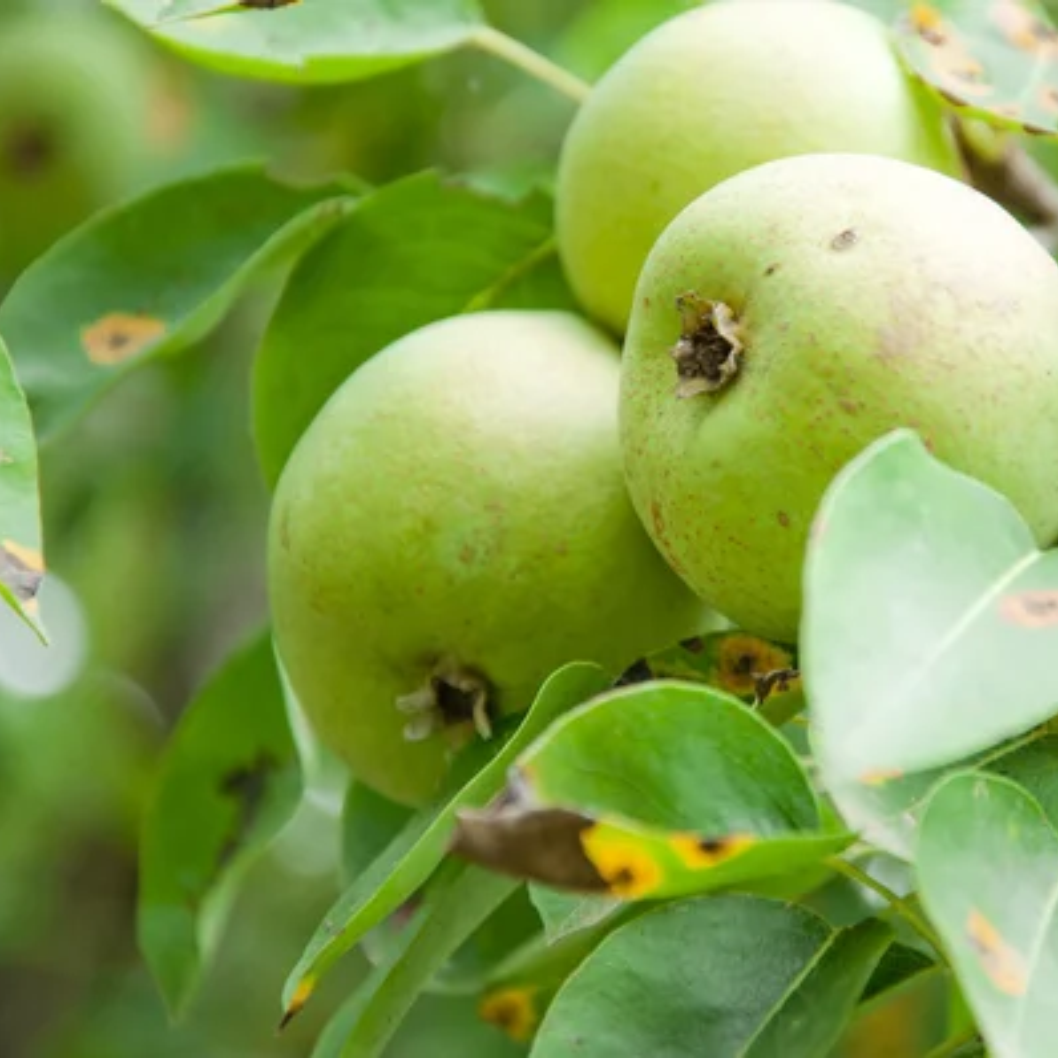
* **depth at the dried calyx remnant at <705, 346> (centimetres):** 37.4
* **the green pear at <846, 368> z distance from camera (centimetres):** 36.1
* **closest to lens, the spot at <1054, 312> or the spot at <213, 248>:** spot at <1054, 312>
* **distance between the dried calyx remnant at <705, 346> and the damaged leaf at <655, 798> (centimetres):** 6.2
